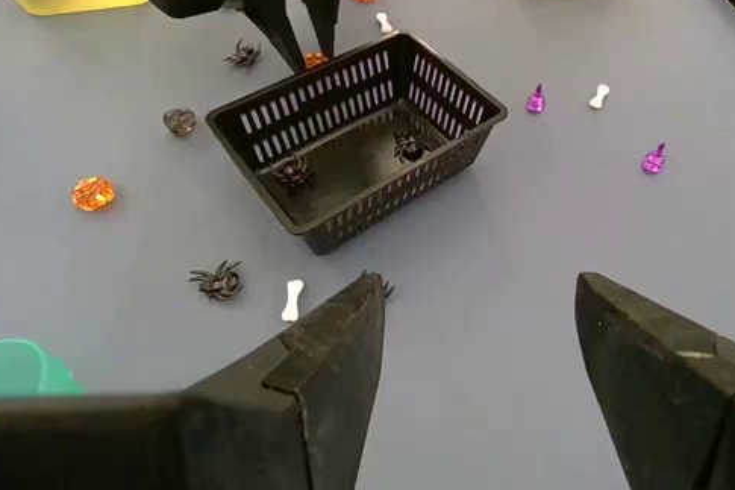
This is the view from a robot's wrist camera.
[request] If this photo were flipped upside down, would the black spider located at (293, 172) appear below the white bone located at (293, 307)?
[reply] yes
[request] A gripper heading camera-right to come level with the black spider halts here. Which error is this, stopped short or overshot?
[reply] overshot
[request] Should an alarm that triggers when the white bone is right of the gripper in the camera view stay silent?
[reply] yes
[request] Using top-left origin pixel coordinates, which of the white bone or the black spider has the minimum vertical coordinate?
[reply] the black spider
